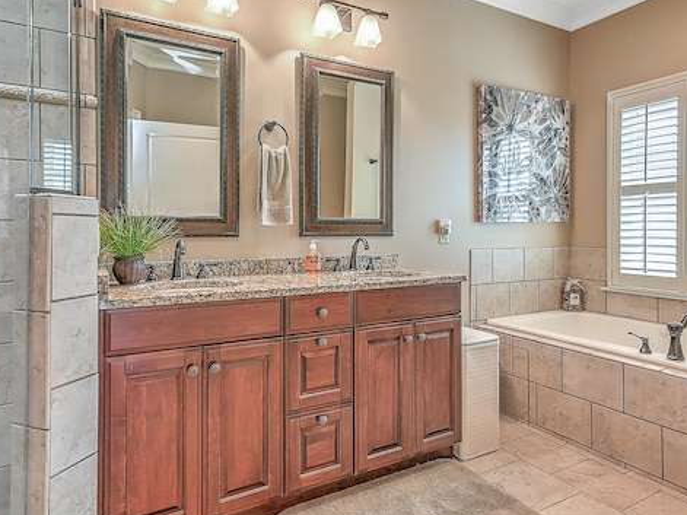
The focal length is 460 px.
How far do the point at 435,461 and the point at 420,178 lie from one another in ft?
5.33

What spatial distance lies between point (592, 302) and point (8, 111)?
12.3 feet

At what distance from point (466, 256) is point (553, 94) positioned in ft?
4.98

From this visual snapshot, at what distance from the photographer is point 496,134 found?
3.19 meters

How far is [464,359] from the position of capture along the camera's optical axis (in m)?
2.45

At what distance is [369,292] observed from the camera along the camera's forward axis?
6.83ft

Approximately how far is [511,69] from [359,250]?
71.6 inches

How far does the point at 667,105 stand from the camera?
2.99 metres

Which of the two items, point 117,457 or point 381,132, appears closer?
point 117,457

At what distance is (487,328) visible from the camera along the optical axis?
3144 mm

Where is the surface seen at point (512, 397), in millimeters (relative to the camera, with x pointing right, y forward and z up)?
(1078, 3009, -890)

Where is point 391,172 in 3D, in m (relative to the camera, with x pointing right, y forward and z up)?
(0.29, 2.76, 0.51)

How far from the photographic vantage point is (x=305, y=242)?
8.26 feet

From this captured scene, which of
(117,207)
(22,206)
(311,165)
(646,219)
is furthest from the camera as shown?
(646,219)

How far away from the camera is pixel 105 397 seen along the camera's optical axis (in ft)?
4.97

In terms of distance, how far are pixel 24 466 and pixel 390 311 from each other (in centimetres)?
144

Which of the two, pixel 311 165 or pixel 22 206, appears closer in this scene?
pixel 22 206

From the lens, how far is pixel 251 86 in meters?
2.32

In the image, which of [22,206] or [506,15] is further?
[506,15]

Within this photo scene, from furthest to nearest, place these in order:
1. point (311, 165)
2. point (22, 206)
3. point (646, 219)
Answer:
1. point (646, 219)
2. point (311, 165)
3. point (22, 206)

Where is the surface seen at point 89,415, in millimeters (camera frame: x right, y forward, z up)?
(-803, 1456, -496)

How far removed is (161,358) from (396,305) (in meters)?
1.05

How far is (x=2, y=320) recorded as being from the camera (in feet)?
5.60
